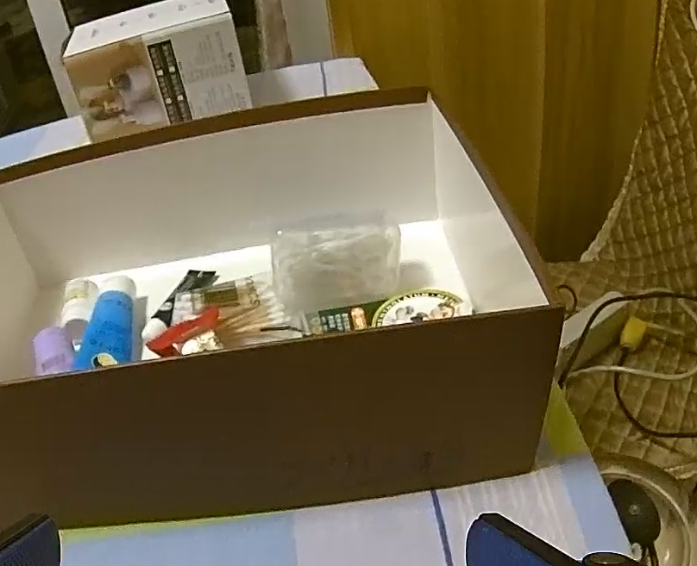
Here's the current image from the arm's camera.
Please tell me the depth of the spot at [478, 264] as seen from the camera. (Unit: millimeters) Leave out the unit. 400
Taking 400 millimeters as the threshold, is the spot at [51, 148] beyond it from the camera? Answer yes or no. yes
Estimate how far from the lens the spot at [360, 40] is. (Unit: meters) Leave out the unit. 0.817
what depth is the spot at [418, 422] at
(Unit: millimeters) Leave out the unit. 289
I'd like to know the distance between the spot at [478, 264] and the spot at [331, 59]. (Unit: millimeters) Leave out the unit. 524
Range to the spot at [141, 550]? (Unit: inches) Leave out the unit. 12.2
